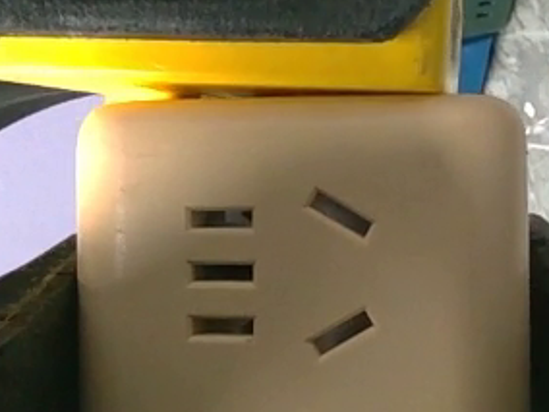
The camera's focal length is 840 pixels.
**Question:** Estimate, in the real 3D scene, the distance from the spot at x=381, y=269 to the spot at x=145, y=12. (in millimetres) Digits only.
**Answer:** 40

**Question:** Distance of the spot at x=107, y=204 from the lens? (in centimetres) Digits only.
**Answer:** 10.4

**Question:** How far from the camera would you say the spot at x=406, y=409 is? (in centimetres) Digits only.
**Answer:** 9.9

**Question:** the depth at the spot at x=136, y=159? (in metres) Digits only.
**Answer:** 0.102

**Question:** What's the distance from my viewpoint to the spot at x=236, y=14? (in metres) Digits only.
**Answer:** 0.090

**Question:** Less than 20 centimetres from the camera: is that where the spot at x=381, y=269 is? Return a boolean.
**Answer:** True

